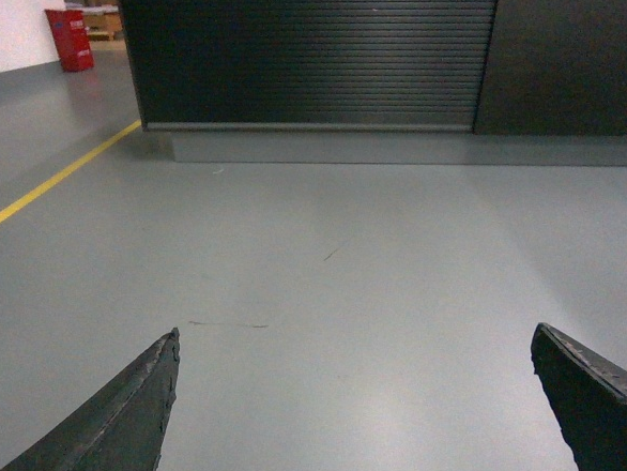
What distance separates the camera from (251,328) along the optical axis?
3.183ft

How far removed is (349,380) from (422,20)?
51.49 inches

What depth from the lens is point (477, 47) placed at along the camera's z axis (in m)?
1.576

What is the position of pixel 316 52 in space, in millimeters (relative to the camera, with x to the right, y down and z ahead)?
(10, -679, 1612)

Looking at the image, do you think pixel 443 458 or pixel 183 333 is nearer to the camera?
pixel 443 458

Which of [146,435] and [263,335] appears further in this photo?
[263,335]

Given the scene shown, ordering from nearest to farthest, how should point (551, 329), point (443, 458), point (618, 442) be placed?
point (618, 442) < point (551, 329) < point (443, 458)

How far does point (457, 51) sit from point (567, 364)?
67.85 inches

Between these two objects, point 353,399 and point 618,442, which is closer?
point 618,442

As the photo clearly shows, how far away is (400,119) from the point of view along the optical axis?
170.3 cm

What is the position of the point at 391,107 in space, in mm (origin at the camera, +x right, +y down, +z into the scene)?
(303, -498, 1686)

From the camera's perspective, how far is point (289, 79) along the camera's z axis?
1660 mm

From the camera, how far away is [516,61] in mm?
1583

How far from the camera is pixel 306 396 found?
2.632ft

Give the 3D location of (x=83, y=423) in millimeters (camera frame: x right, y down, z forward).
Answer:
(-39, 32, 71)

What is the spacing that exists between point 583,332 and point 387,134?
1086mm

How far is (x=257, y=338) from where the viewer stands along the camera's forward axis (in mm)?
938

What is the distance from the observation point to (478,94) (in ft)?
5.403

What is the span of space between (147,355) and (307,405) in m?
0.755

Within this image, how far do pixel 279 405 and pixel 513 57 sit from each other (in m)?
1.474

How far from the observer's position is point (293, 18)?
156.6 cm

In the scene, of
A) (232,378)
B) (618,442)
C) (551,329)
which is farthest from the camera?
(232,378)

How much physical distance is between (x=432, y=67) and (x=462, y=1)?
0.752 ft
